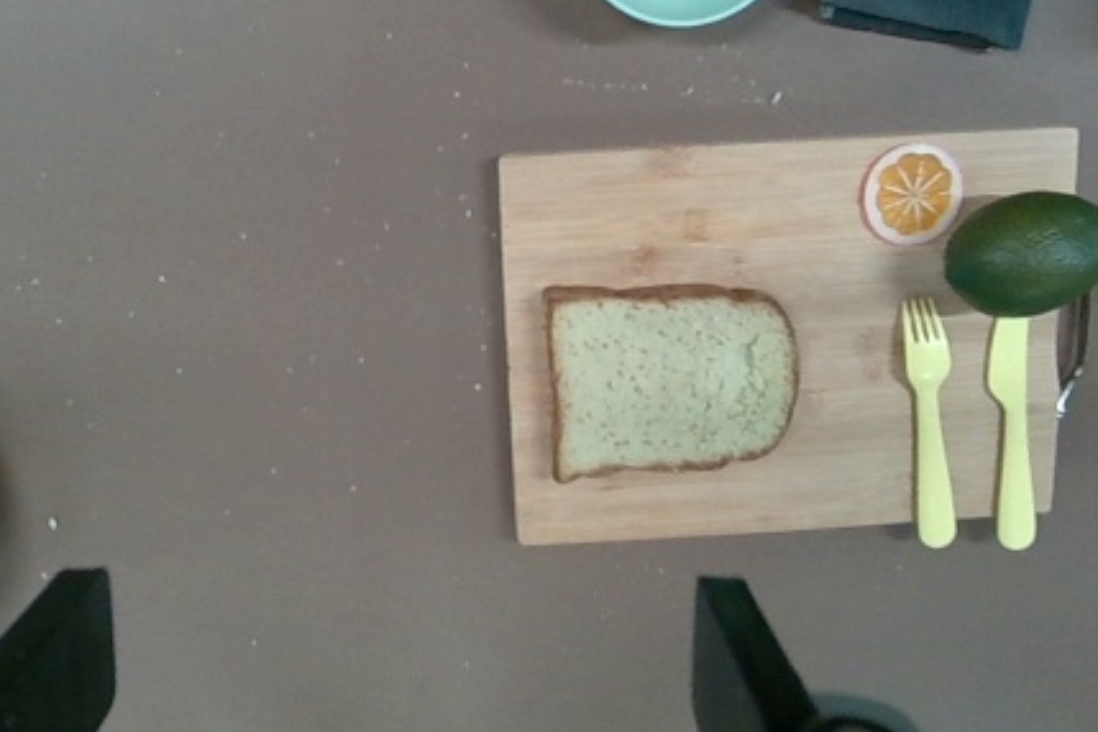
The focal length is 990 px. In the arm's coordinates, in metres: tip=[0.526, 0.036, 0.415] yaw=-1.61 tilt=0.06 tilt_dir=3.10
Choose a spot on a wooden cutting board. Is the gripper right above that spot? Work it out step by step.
Wooden cutting board: at (758, 216)
Spot straight below the gripper: (451, 216)
Offset right in the image ≈ 0.174 m
Offset up in the image ≈ 0.000 m
Image right, in the arm's axes = (cos(yaw), sin(yaw)) = (cos(-1.61), sin(-1.61)) = (-0.039, -0.999)
Image up, in the arm's axes = (-sin(yaw), cos(yaw)) = (0.999, -0.039)
Move = offset right × image right + offset up × image up = 0.174 × (-0.039, -0.999) + 0.000 × (0.999, -0.039) = (-0.007, -0.174) m
New position = tip + move = (0.526, 0.036) + (-0.007, -0.174) = (0.519, -0.138) m
Distance to move = √((-0.007)² + (-0.174)²) = 0.174 m
Lined up (within 0.02 m)? 0.174 ≥ 0.02, so no
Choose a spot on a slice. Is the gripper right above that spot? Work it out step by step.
Slice: at (671, 377)
Spot straight below the gripper: (451, 216)
Offset right in the image ≈ 0.124 m
Offset up in the image ≈ -0.089 m
Image right, in the arm's axes = (cos(yaw), sin(yaw)) = (cos(-1.61), sin(-1.61)) = (-0.039, -0.999)
Image up, in the arm's axes = (-sin(yaw), cos(yaw)) = (0.999, -0.039)
Move = offset right × image right + offset up × image up = 0.124 × (-0.039, -0.999) + (-0.089) × (0.999, -0.039) = (-0.094, -0.120) m
New position = tip + move = (0.526, 0.036) + (-0.094, -0.120) = (0.432, -0.084) m
Distance to move = √((-0.094)² + (-0.120)²) = 0.152 m
Lined up (within 0.02 m)? 0.152 ≥ 0.02, so no
